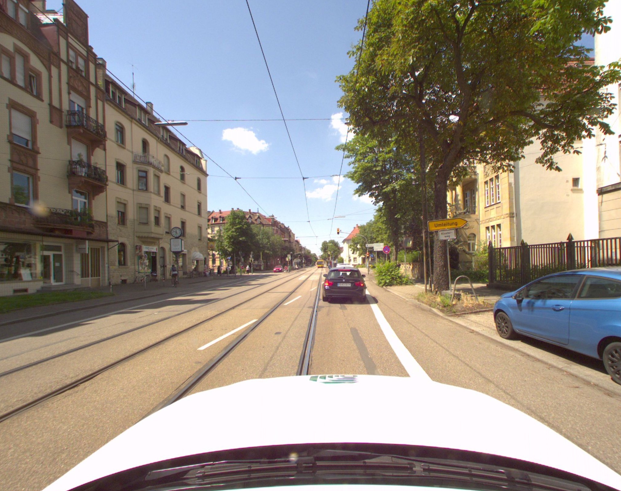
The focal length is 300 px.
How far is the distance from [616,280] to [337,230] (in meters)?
38.0

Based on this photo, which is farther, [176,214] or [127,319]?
[176,214]

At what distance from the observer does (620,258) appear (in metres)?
8.33

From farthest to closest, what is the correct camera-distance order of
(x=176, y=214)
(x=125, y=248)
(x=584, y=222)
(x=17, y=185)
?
(x=176, y=214) > (x=125, y=248) > (x=584, y=222) > (x=17, y=185)

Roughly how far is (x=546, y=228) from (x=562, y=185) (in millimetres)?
3513

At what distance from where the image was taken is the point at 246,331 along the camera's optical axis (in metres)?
6.90

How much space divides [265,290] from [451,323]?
12.7 metres

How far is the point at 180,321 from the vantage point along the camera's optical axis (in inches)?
335

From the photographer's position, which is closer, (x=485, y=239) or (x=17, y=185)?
(x=17, y=185)

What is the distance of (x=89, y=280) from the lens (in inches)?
923

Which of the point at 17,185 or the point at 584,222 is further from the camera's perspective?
the point at 584,222

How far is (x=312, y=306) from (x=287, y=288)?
28.7 ft

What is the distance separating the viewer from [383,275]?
21159 millimetres

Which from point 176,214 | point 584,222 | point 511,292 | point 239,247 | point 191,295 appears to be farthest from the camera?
point 239,247

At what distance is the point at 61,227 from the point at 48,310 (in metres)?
10.4

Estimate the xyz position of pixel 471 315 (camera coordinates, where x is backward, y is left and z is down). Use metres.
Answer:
(-8.48, -4.86, 2.08)

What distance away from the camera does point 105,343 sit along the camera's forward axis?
6359mm

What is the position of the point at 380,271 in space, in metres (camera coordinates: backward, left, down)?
(-21.38, -5.24, 1.92)

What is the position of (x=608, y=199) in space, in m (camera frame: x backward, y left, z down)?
(-14.18, -15.14, -2.30)

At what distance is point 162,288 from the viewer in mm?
23618

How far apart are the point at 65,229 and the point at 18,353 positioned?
59.4 feet

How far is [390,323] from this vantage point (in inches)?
289

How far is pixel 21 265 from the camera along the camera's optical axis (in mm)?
21851
